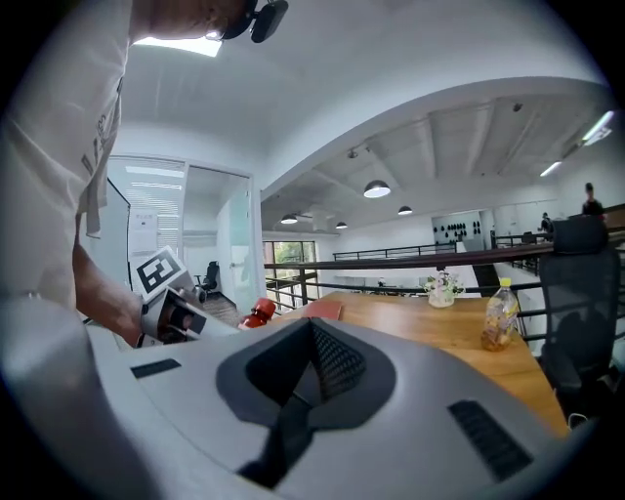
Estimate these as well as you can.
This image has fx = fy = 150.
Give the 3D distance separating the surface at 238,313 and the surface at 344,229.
About 6.67 m apart.
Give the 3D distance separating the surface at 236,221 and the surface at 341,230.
About 6.49 m apart.
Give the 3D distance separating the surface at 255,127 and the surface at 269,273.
About 4.98 m apart.
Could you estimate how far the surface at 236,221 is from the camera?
Around 2.40 m.
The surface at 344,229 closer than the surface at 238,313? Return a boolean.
False
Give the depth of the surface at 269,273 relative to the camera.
Close to 5.82 m.
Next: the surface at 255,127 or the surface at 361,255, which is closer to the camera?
Looks like the surface at 255,127.
